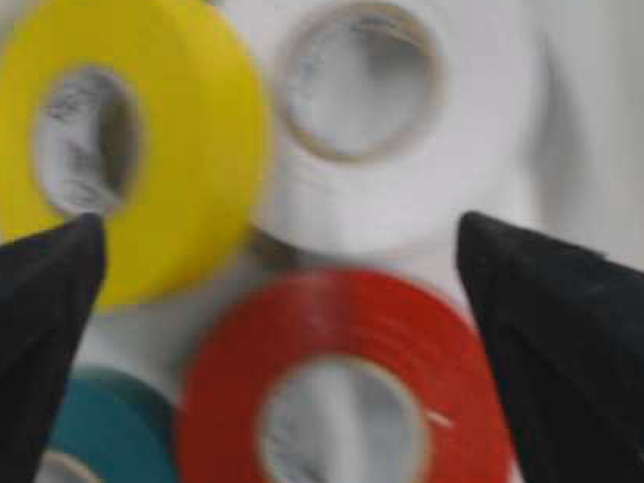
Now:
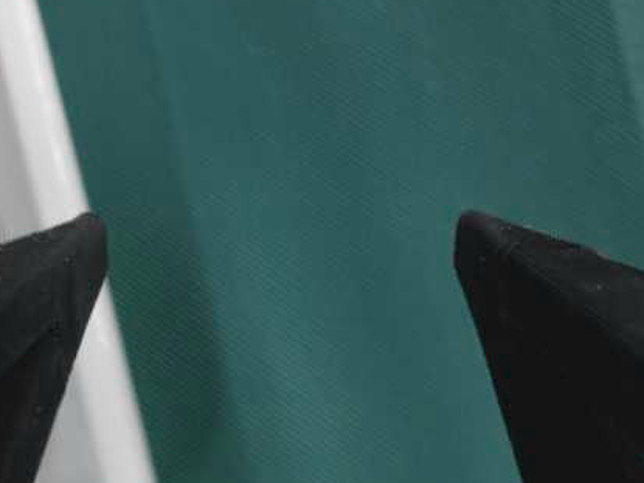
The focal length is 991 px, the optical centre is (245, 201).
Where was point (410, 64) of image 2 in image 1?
out of view
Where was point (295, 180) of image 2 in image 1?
out of view
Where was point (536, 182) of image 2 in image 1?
out of view
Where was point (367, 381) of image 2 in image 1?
out of view
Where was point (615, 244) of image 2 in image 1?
out of view
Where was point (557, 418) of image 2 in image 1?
on the gripper
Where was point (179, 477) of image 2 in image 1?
out of view
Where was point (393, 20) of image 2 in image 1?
out of view
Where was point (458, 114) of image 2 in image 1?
out of view
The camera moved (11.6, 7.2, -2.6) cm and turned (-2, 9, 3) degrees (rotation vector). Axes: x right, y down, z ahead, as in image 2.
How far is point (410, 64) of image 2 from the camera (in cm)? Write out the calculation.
In image 1: out of view, so can't triangulate
Estimated depth: about 23.1 cm
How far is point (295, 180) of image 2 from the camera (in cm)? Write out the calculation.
In image 1: out of view, so can't triangulate
Estimated depth: about 23.4 cm
